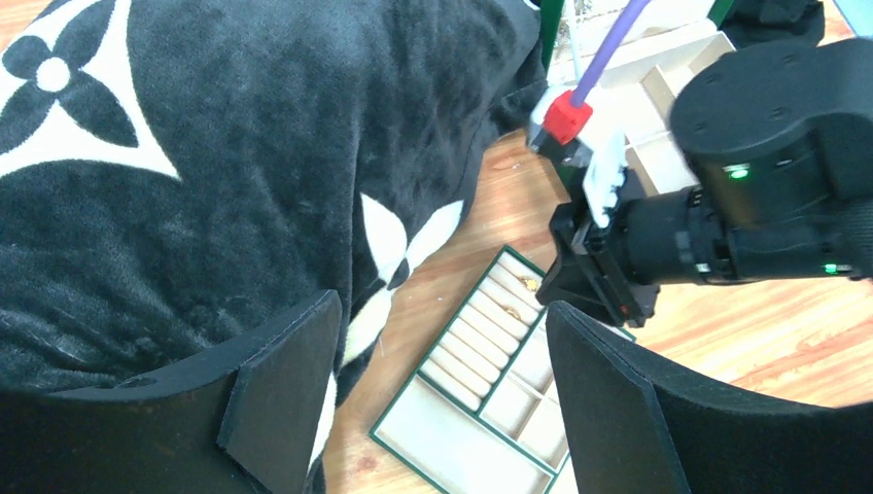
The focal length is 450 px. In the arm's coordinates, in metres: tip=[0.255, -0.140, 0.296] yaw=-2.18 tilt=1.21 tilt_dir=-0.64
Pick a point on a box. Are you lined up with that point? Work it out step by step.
Box: pixel (467, 426)
Going straight down, the gripper lands at: (416, 367)
Error right in the picture ≈ 0.049 m
Error up in the picture ≈ -0.049 m
Picture right, in the arm's axes = (cos(yaw), sin(yaw)) = (cos(-2.18), sin(-2.18)) = (-0.572, -0.820)
Picture up, in the arm's axes = (-sin(yaw), cos(yaw)) = (0.820, -0.572)
Move = error right × picture right + error up × picture up = 0.049 × (-0.572, -0.820) + (-0.049) × (0.820, -0.572) = (-0.068, -0.012) m
Target = tip + move = (0.255, -0.140) + (-0.068, -0.012) = (0.187, -0.152) m
Length of the move = √((-0.068)² + (-0.012)²) = 0.069 m
Lined up (within 0.02 m)? 0.069 ≥ 0.02, so no
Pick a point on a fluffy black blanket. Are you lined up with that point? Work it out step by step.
Fluffy black blanket: pixel (246, 139)
Going straight down, the gripper lands at: (416, 367)
Error right in the picture ≈ -0.105 m
Error up in the picture ≈ 0.107 m
Picture right, in the arm's axes = (cos(yaw), sin(yaw)) = (cos(-2.18), sin(-2.18)) = (-0.572, -0.820)
Picture up, in the arm's axes = (-sin(yaw), cos(yaw)) = (0.820, -0.572)
Move = error right × picture right + error up × picture up = -0.105 × (-0.572, -0.820) + 0.107 × (0.820, -0.572) = (0.148, 0.025) m
Target = tip + move = (0.255, -0.140) + (0.148, 0.025) = (0.403, -0.115) m
Length of the move = √(0.148² + 0.025²) = 0.150 m
Lined up (within 0.02 m)? 0.150 ≥ 0.02, so no
